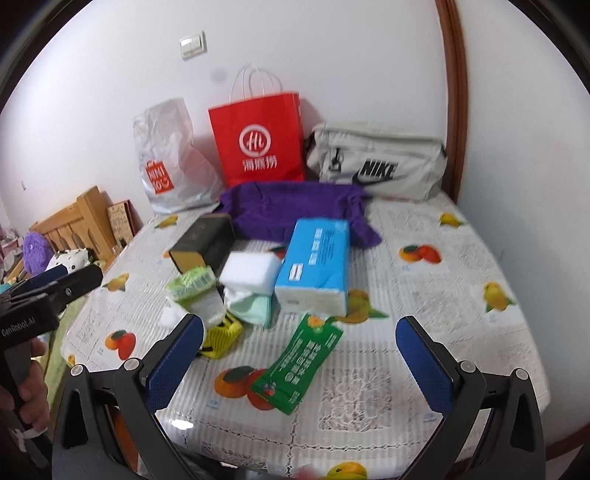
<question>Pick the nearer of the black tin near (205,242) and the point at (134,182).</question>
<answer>Should be the black tin near (205,242).</answer>
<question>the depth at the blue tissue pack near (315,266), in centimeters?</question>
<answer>About 29.3 cm from the camera.</answer>
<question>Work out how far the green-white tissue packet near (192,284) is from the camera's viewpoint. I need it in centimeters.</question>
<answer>Its depth is about 28.8 cm.</answer>
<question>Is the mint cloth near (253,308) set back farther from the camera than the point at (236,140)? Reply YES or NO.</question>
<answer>NO</answer>
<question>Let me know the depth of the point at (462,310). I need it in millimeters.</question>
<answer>Around 265 mm.</answer>
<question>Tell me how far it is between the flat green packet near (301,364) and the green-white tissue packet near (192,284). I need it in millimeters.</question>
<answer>179 mm</answer>
